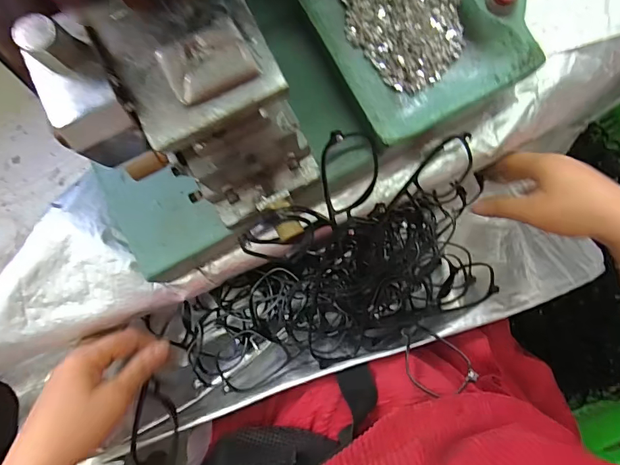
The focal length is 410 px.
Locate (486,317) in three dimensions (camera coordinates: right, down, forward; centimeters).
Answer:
(17.8, 8.4, 40.1)

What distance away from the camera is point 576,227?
317 millimetres

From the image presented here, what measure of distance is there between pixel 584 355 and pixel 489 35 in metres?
0.787

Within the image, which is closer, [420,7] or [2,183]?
[420,7]

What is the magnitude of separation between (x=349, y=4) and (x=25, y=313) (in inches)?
14.35

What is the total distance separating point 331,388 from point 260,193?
19.1cm

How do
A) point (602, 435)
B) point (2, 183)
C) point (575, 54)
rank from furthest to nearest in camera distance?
1. point (602, 435)
2. point (2, 183)
3. point (575, 54)

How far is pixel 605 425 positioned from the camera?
0.791 metres

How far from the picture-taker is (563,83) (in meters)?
0.350

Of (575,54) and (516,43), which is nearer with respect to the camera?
(516,43)

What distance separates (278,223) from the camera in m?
0.289

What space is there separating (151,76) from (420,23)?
0.715 ft

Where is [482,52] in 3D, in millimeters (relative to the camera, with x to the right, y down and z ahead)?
(141, -146, 314)

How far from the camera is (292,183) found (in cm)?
30.4

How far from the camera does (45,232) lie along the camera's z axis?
1.173ft

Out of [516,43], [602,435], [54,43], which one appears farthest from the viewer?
[602,435]

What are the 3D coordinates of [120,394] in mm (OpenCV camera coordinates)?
(-147, 125, 345)

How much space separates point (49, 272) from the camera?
358mm

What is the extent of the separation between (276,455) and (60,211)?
0.880ft

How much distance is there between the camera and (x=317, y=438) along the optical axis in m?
0.356

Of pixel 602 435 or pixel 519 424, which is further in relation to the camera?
pixel 602 435

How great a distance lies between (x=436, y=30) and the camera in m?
0.314

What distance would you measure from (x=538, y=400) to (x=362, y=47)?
0.390m
